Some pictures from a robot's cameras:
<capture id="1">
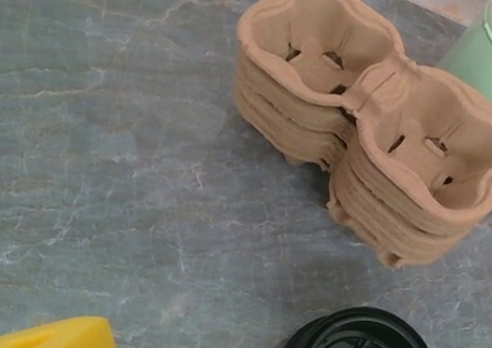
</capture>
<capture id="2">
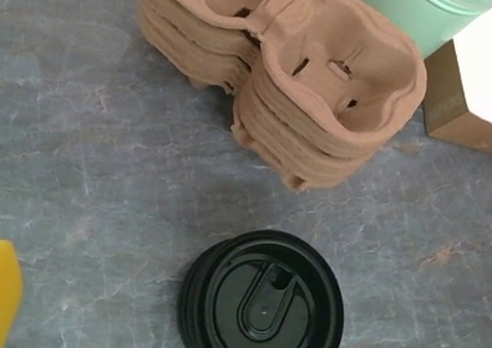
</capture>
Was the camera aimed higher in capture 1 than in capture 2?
yes
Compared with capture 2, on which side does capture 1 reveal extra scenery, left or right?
left
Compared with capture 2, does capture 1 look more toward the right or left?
left
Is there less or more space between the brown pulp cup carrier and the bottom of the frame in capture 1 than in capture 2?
less
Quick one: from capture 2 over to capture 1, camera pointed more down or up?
up
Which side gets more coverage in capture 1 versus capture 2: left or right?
left
